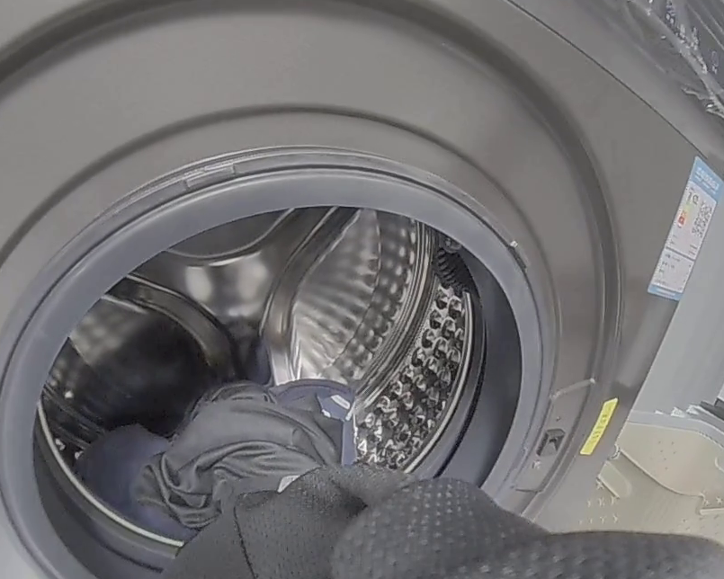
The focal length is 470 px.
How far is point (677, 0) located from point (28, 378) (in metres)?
0.398

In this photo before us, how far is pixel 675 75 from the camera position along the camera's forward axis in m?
0.241

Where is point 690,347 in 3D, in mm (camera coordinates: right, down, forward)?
(1321, 237, 1603)

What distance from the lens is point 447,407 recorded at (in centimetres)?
38.3

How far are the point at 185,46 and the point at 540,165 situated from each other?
0.598 ft

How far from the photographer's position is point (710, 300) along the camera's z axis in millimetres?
1550

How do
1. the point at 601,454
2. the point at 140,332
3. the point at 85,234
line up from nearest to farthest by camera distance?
the point at 85,234 < the point at 601,454 < the point at 140,332

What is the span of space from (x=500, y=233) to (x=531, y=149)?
0.048m

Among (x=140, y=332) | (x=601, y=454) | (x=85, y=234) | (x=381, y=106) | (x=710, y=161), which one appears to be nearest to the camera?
(x=85, y=234)

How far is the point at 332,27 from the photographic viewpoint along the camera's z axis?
0.564 ft

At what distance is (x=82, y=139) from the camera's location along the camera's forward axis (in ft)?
0.505

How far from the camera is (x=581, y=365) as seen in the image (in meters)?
0.318

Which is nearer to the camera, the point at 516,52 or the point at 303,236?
the point at 516,52

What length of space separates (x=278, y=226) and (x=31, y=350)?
0.329 metres

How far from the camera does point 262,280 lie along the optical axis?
0.492m

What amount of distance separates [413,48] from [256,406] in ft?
1.070

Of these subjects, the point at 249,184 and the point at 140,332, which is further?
the point at 140,332

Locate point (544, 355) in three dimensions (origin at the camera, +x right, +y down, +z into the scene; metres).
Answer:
(0.122, 0.045, 0.297)

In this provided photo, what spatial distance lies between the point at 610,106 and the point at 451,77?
0.106 meters

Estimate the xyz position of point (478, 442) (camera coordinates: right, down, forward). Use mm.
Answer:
(87, 118, 339)

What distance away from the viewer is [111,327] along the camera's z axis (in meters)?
0.462

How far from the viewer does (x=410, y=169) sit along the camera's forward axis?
0.673 feet

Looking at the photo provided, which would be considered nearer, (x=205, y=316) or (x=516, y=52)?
(x=516, y=52)
